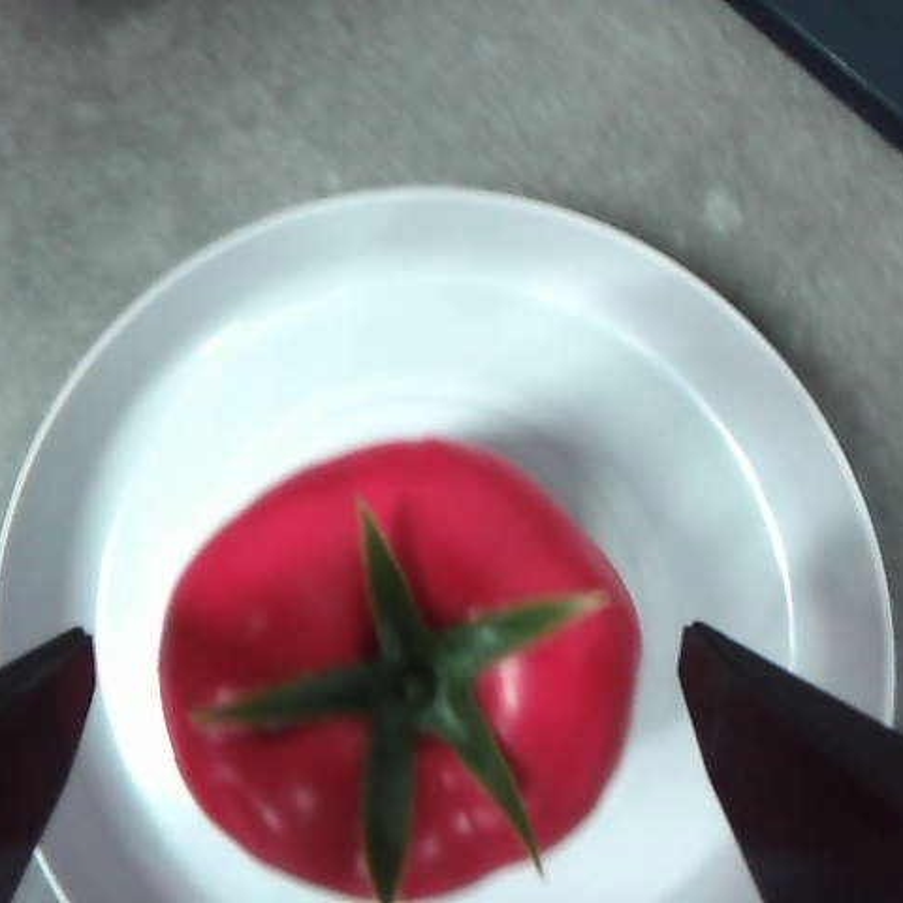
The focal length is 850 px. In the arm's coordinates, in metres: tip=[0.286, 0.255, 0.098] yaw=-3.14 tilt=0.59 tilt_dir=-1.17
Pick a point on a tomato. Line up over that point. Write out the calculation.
Tomato: pixel (401, 744)
Going straight down, the gripper lands at: (398, 651)
Gap right in the image ≈ 0.001 m
Gap up in the image ≈ -0.013 m
Image right, in the arm's axes = (cos(yaw), sin(yaw)) = (cos(-3.14), sin(-3.14)) = (-1.000, -0.002)
Image up, in the arm's axes = (-sin(yaw), cos(yaw)) = (0.002, -1.000)
Move = gap right × image right + gap up × image up = 0.001 × (-1.000, -0.002) + (-0.013) × (0.002, -1.000) = (-0.001, 0.013) m
Goal = tip + move = (0.286, 0.255) + (-0.001, 0.013) = (0.285, 0.268) m
Length of the move = √((-0.001)² + 0.013²) = 0.013 m
Lined up to begin with (within 0.02 m)? 0.013 < 0.02, so yes
